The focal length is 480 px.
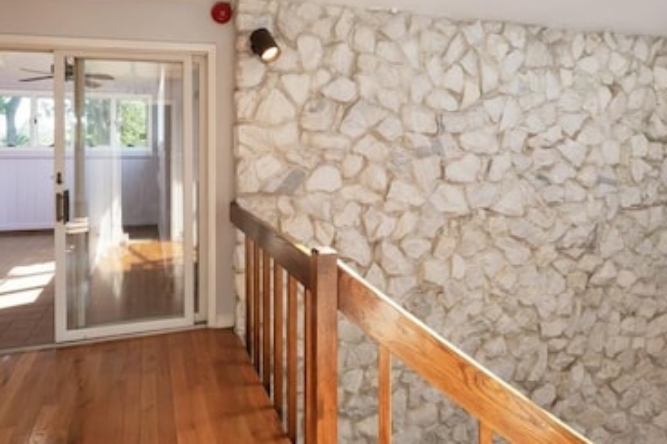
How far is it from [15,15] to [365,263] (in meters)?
2.65

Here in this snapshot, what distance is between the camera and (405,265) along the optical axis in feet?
11.3

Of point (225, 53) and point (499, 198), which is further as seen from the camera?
point (499, 198)

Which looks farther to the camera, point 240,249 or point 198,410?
point 240,249

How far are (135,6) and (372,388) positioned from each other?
115 inches

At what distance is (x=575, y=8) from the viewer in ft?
11.6

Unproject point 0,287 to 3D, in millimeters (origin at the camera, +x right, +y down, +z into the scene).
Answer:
(-2968, 573, 4058)

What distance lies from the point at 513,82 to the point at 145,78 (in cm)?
269

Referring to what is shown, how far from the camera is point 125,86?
295 centimetres

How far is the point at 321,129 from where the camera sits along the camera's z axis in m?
3.10

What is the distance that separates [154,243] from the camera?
322 centimetres

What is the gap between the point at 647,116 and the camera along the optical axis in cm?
425

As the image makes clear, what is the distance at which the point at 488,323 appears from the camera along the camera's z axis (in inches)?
149

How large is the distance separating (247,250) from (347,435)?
1.48 m

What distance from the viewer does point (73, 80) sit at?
9.13 ft

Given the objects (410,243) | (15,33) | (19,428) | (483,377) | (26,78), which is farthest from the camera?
(26,78)

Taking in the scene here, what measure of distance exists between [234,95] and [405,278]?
1713mm

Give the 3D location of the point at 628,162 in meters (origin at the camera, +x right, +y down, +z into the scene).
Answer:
(2.44, -0.53, 4.23)

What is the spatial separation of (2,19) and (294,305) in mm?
2378

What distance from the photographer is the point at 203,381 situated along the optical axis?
2500 mm

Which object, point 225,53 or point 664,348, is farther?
point 664,348

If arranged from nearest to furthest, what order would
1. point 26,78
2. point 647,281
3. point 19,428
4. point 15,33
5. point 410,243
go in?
point 19,428 → point 15,33 → point 410,243 → point 647,281 → point 26,78

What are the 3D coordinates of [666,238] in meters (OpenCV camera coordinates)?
(2.84, 0.11, 4.48)
